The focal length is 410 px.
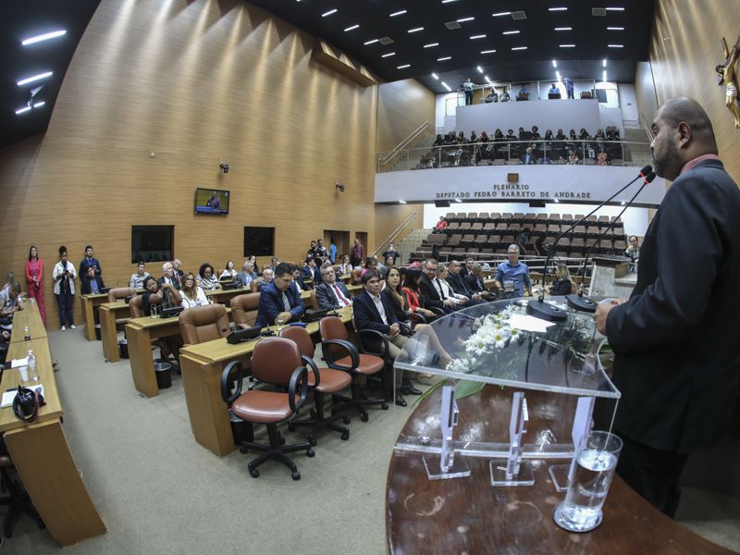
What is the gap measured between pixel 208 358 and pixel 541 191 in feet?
43.5

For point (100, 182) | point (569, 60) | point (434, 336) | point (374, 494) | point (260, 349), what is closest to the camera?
point (434, 336)

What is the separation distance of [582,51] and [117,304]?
17435 millimetres

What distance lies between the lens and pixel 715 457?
2590mm

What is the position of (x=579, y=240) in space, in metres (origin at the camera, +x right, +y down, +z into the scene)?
(6.74, -1.18, 13.13)

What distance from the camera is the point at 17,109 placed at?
615 centimetres

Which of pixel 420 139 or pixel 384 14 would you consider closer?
pixel 384 14

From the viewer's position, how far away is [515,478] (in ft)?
3.59

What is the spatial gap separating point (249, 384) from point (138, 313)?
1.98 m

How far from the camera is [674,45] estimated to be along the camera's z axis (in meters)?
9.48

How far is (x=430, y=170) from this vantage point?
15.4 metres

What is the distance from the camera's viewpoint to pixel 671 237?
1.00 m

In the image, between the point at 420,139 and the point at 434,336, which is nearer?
the point at 434,336

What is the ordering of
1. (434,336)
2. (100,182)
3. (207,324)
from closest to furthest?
1. (434,336)
2. (207,324)
3. (100,182)

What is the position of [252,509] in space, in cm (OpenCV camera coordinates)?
(-77, 153, 270)

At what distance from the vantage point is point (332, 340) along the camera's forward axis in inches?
154

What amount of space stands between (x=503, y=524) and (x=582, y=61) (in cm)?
2161

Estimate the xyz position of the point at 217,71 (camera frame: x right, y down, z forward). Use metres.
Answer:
(-4.02, -5.44, 10.80)

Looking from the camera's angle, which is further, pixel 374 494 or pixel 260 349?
pixel 260 349

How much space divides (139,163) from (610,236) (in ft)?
43.9

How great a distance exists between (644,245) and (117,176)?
10.3 metres

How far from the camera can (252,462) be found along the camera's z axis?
123 inches

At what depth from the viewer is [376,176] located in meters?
16.7
